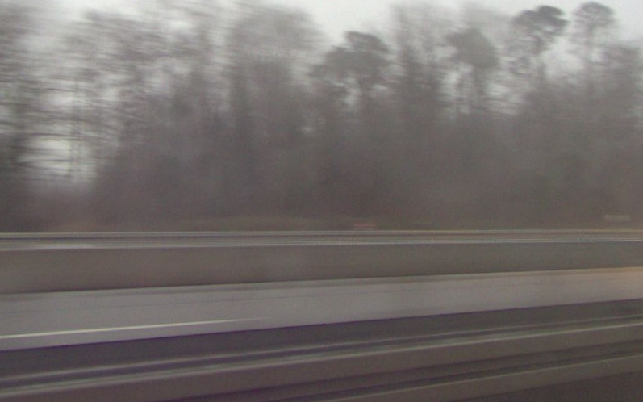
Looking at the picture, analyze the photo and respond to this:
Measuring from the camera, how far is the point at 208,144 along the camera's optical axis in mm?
62193

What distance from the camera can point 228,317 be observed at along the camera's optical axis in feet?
14.2

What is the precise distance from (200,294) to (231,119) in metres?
50.9

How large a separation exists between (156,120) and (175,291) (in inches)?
2542

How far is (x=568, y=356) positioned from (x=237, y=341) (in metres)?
2.06

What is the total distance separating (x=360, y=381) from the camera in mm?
4000

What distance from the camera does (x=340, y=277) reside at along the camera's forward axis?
13.8ft

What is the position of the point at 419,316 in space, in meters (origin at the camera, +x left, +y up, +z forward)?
(-0.63, -0.74, 5.54)

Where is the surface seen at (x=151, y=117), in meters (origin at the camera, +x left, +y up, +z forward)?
(14.43, 6.86, 66.24)

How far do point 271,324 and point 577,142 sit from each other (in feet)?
201

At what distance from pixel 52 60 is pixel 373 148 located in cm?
3250

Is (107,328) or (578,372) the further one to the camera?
(578,372)

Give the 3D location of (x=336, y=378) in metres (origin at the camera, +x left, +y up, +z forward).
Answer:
(-0.06, -0.83, 3.97)

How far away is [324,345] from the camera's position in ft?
13.8

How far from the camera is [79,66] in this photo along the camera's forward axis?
112ft

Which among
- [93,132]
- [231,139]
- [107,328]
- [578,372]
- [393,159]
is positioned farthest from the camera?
[393,159]

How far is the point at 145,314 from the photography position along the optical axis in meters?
3.78

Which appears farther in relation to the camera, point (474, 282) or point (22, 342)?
point (474, 282)

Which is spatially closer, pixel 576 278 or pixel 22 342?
pixel 22 342

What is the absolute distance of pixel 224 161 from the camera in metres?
66.3

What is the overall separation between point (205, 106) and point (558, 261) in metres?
58.6

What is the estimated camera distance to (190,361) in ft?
13.0

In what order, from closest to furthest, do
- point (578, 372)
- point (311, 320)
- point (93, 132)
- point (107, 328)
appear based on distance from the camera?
point (107, 328) → point (311, 320) → point (578, 372) → point (93, 132)
